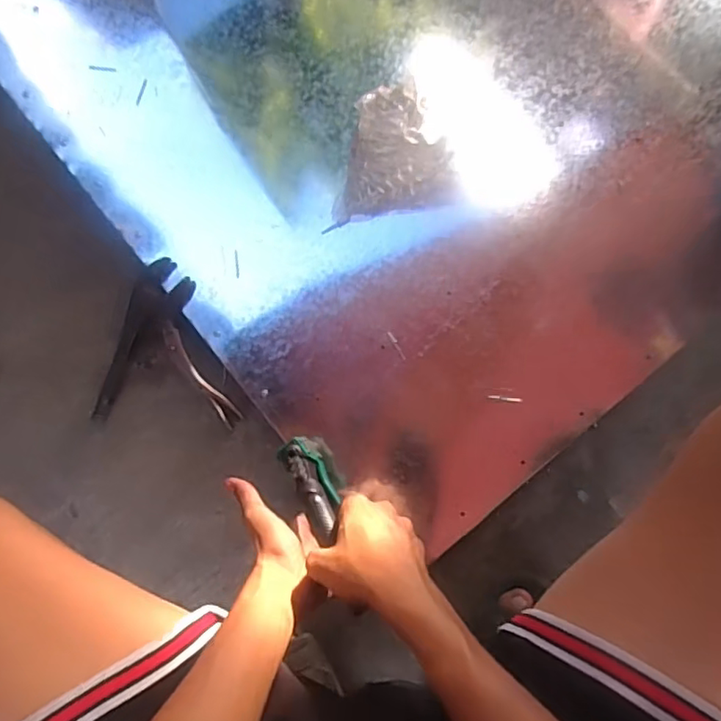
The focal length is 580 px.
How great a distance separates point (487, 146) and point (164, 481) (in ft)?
1.854

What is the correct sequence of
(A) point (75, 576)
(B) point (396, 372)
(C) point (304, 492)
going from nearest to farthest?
(A) point (75, 576) → (C) point (304, 492) → (B) point (396, 372)

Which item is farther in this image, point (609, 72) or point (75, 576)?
point (609, 72)

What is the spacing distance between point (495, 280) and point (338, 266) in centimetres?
18.8

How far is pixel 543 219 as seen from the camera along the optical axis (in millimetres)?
681

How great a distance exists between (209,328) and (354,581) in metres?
0.379

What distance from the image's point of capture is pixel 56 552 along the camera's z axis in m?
0.436

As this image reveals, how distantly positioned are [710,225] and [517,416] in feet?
1.058

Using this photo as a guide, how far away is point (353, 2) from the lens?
72.8 cm

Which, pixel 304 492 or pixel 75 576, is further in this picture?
pixel 304 492

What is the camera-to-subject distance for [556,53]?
0.706 metres

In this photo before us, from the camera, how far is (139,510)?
69.3 cm

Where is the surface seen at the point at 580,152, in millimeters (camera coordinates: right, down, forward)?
(263, -249, 688)

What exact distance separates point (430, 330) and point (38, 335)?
1.638 feet

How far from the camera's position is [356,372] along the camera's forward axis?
67.2 cm

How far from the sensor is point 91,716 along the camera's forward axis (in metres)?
0.370

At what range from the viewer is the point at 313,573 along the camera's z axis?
453 millimetres

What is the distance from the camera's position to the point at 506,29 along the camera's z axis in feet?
2.340

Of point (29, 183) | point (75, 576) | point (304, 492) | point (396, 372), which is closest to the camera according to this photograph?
point (75, 576)

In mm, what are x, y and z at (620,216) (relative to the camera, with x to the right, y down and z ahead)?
(305, -169, 676)

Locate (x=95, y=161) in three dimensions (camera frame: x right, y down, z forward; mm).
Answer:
(-334, -251, 727)

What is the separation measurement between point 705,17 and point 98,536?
957 millimetres

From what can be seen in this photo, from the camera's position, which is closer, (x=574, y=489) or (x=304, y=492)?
(x=304, y=492)
